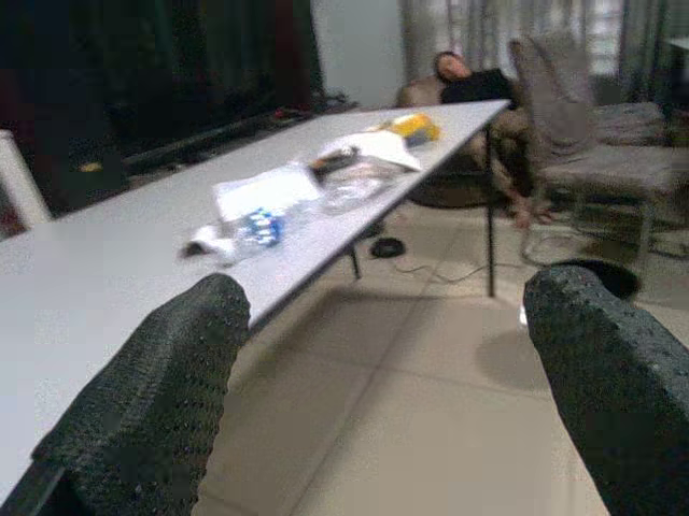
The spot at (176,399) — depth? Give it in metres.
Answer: approximately 0.067 m
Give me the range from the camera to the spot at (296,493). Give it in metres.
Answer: approximately 0.969 m
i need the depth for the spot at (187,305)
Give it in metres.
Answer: approximately 0.080 m
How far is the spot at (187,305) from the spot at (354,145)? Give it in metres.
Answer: approximately 0.663 m
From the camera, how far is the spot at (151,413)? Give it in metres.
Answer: approximately 0.061 m
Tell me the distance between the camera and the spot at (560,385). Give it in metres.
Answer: approximately 0.088 m
